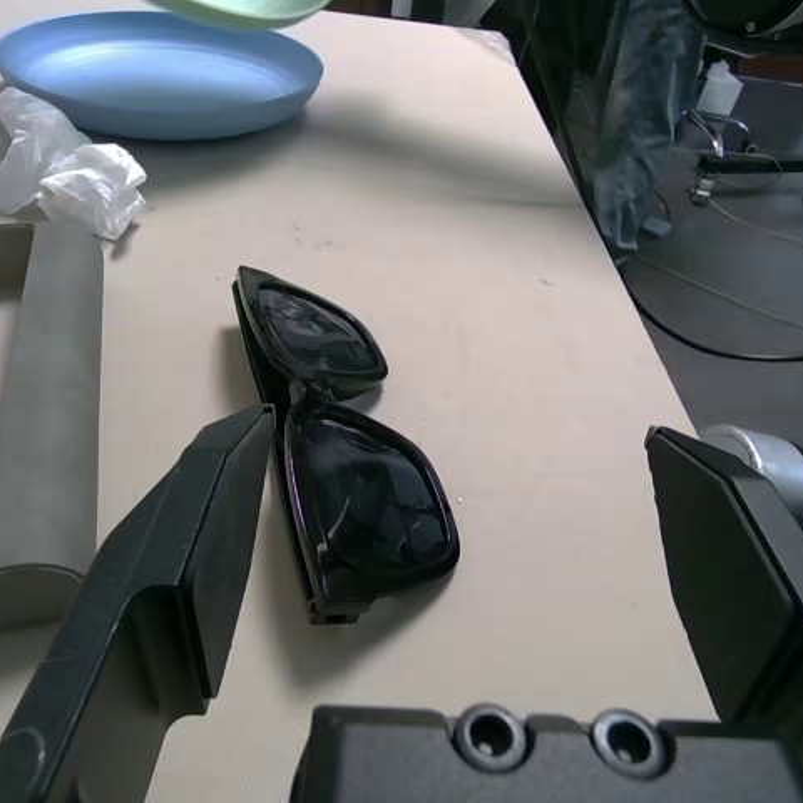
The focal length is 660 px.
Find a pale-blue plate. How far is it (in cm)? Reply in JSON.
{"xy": [129, 74], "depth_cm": 42.6}
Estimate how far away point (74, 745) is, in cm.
6.1
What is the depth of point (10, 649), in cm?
15.8
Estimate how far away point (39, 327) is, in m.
0.209
